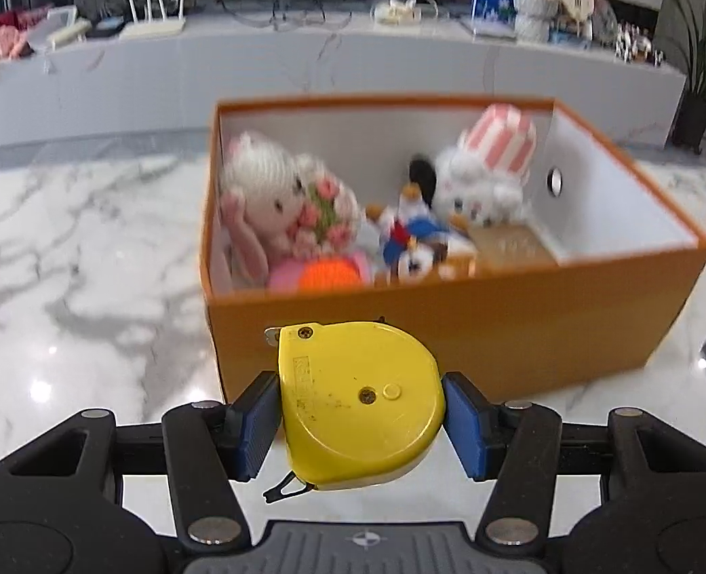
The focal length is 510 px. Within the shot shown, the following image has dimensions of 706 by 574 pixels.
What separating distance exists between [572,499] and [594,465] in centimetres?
18.7

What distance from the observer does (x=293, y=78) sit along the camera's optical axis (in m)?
1.29

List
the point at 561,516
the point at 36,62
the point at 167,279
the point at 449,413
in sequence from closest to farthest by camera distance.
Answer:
the point at 449,413 → the point at 561,516 → the point at 167,279 → the point at 36,62

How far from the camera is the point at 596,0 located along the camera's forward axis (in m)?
1.33

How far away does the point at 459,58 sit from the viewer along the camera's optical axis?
50.43 inches

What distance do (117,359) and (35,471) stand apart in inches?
9.58

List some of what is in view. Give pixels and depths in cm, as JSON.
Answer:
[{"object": "marble table", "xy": [10, 285], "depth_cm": 34.0}, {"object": "small duck toy", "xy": [417, 234], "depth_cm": 33.3}, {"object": "striped-hat plush", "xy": [488, 176], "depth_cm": 35.2}, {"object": "yellow tape measure", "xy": [359, 407], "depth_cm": 12.4}, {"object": "open orange box", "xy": [451, 326], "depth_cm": 22.6}, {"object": "pink-and-white plush rabbit", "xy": [275, 210], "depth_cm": 30.7}]

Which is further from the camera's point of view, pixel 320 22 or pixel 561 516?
pixel 320 22

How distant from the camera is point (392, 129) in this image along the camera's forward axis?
0.37 meters

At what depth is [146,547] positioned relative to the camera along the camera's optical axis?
5.7 cm

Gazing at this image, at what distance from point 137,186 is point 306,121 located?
20.0cm

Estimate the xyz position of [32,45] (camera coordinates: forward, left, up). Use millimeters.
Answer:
(1137, 941, 687)

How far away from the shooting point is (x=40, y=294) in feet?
1.11

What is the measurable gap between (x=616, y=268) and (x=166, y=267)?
30.6 cm

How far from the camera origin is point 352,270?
28.5 centimetres

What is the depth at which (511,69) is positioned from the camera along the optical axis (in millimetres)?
1308

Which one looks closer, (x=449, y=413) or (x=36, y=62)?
(x=449, y=413)

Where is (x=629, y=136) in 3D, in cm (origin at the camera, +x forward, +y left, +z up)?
(147.4, -92.9, 50.0)
